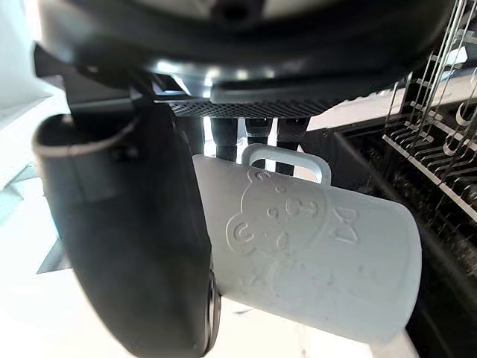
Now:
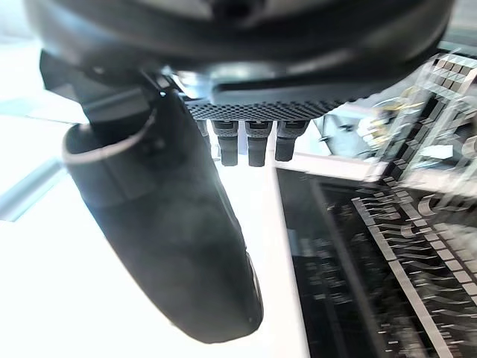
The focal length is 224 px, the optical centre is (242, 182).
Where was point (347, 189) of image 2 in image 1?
[373, 129]
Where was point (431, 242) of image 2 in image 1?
[475, 152]
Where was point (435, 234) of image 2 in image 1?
[474, 143]
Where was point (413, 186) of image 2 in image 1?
[439, 102]
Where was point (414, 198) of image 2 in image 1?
[445, 114]
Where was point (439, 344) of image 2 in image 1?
out of view
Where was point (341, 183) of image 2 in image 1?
[365, 126]
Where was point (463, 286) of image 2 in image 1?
out of view
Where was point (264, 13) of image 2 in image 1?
on the gripper
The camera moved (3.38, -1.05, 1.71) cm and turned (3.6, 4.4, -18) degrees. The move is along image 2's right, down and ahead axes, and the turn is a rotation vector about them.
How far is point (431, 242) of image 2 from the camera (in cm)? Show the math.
Same point in image 1: (475, 152)
Lens distortion: small
Without the rotation = (475, 152) rotated by (-3.6, -4.4, 18) degrees = (439, 233)
Disparity in y = 233 - 242 = -9 px, too small to triangulate
Depth by eye: about 42.4 cm
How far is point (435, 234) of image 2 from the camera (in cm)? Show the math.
Same point in image 1: (474, 143)
Lens distortion: too large to triangulate
Depth by eye: about 44.3 cm
